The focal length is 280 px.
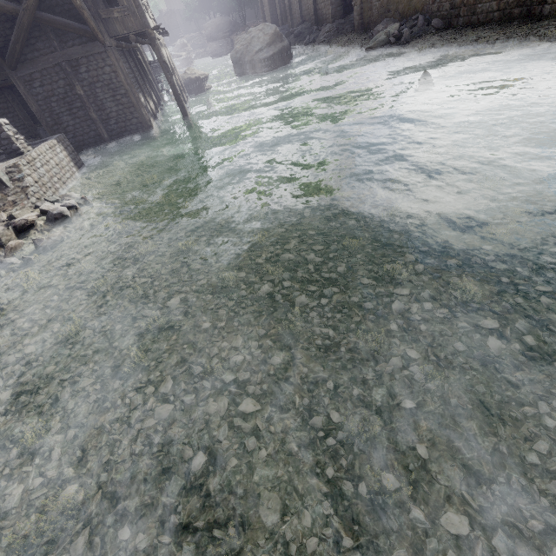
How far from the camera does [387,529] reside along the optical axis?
2.61 meters

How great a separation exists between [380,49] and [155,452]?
86.4ft

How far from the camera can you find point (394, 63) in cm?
1691

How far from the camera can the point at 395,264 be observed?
4898 mm

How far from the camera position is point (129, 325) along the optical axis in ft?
17.1

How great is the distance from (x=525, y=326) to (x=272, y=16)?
2381 inches

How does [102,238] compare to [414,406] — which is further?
[102,238]

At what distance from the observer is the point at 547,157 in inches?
266

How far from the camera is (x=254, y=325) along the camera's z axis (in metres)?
4.72

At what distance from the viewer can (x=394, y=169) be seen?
798 cm

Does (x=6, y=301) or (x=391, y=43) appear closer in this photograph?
(x=6, y=301)

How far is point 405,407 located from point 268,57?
35.0 m

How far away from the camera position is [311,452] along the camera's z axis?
10.5ft

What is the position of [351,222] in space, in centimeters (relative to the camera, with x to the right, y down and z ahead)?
(170, -128, 645)

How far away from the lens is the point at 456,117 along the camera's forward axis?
9805mm

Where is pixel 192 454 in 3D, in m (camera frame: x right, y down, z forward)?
(-1.03, 2.14, 3.36)

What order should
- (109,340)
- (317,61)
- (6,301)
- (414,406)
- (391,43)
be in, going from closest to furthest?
(414,406) → (109,340) → (6,301) → (391,43) → (317,61)

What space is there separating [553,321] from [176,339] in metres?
5.61

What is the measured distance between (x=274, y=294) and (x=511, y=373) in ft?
11.5

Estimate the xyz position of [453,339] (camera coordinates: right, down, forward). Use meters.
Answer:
(2.45, 0.86, 3.88)

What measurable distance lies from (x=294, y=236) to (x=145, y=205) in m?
5.87

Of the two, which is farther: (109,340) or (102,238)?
(102,238)

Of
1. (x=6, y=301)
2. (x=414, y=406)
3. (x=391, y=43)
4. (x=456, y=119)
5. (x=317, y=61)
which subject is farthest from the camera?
(x=317, y=61)
